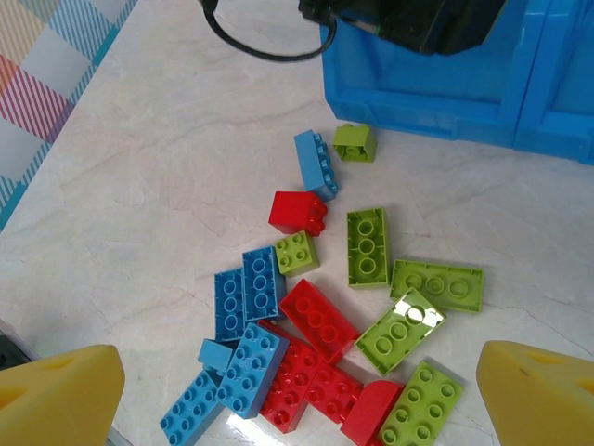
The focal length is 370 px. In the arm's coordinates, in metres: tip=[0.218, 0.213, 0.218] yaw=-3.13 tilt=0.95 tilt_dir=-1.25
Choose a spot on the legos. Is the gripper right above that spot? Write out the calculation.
Legos: at (316, 321)
Where the gripper would land: (407, 378)
Gap right in the image: about -0.064 m
Gap up in the image: about 0.044 m
Image right, in the arm's axes = (cos(yaw), sin(yaw)) = (cos(-3.13), sin(-3.13)) = (-1.000, -0.012)
Image up, in the arm's axes = (-sin(yaw), cos(yaw)) = (0.012, -1.000)
Move = gap right * image right + gap up * image up = -0.064 * (-1.000, -0.012) + 0.044 * (0.012, -1.000) = (0.065, -0.043) m
Target = tip + move = (0.218, 0.213) + (0.065, -0.043) = (0.283, 0.170) m
Distance to move = sqrt(0.065^2 + (-0.043)^2) = 0.078 m
Lined up (within 0.02 m)? 0.078 >= 0.02, so no
